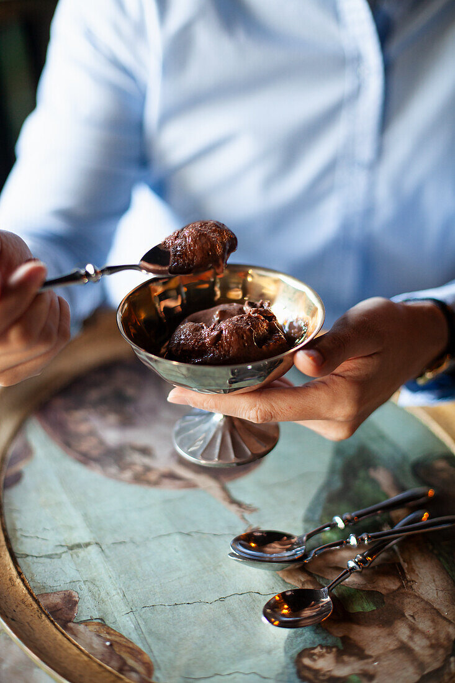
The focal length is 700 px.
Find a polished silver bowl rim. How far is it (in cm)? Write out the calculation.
Position in the image: (226, 366)
Edge pixels: (118, 325), (323, 312)
Size in pixels = √((323 − 118)² + (325 − 312)²) = 205 px
Real size ≈ 9.7 cm
Depth = focal length × real size / size in pixels = 700 × 9.7 / 205 = 33.1 cm
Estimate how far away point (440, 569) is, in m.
0.332
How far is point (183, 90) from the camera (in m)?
0.480
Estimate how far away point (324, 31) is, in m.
0.451
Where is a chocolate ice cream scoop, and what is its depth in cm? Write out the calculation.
Position in the image: (228, 335)
Edge pixels: (168, 343), (281, 328)
Size in pixels = √((281 − 168)² + (343 − 328)²) = 114 px
Real size ≈ 5.8 cm
Depth = focal length × real size / size in pixels = 700 × 5.8 / 114 = 35.6 cm
